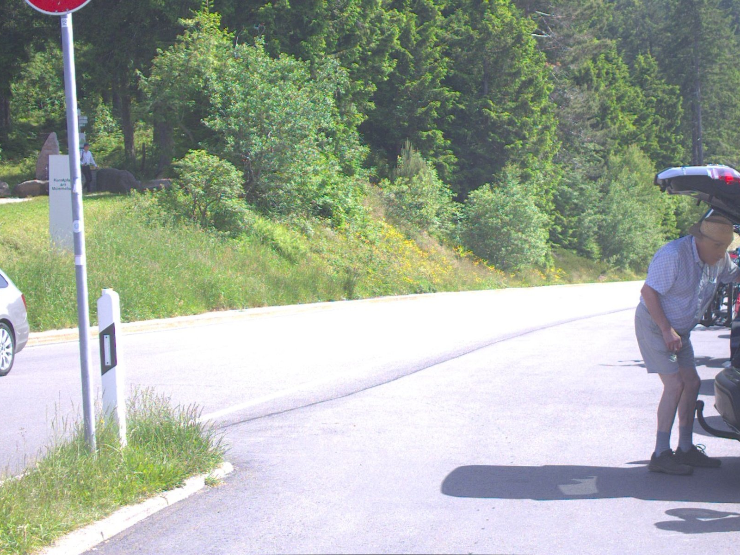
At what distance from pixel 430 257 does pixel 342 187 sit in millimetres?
7206

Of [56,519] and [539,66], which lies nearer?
[56,519]

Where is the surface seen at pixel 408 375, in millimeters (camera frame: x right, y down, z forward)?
(426, 1084, 17558)

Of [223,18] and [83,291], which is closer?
[83,291]

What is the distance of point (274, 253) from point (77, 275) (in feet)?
43.9

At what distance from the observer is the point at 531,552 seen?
307 inches

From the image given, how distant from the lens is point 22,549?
712 cm

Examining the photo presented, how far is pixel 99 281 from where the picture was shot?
114ft

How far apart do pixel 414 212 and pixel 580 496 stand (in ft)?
187

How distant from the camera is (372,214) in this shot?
5889cm

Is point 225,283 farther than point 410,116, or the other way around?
point 410,116

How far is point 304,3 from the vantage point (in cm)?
5983

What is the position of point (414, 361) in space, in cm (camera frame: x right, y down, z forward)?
(56, 104, 1985)

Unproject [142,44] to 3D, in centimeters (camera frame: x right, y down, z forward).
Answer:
(-926, -945, 6468)

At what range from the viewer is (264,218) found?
47587mm

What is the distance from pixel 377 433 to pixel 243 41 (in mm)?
43729

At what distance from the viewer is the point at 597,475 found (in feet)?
33.6

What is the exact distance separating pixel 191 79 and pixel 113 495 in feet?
147

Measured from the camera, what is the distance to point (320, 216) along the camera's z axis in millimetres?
55746

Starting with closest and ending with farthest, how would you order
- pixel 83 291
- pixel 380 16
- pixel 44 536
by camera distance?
pixel 44 536 → pixel 83 291 → pixel 380 16

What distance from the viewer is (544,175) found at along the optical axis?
78.1 meters

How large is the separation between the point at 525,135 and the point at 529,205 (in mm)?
7267

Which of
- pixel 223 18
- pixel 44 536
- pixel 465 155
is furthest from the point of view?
pixel 465 155
